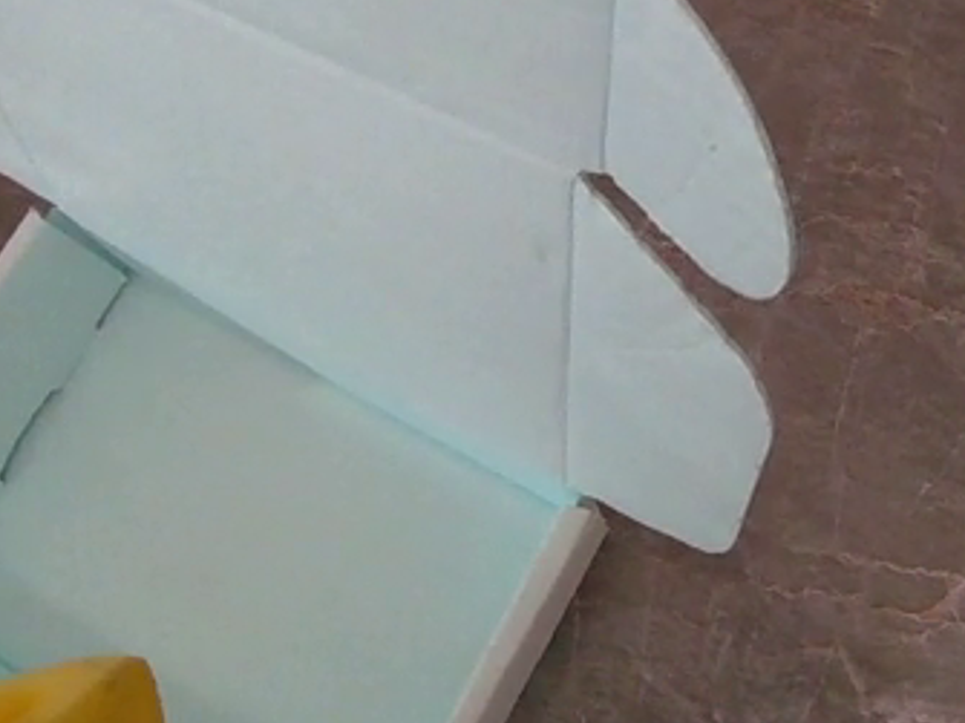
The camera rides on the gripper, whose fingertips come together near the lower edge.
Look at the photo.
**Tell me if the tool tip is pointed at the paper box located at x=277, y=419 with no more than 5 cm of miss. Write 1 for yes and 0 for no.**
0

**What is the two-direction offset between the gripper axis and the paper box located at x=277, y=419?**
left: 8.4 cm and down: 8.5 cm

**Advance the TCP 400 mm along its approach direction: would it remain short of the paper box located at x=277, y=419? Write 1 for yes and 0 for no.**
0

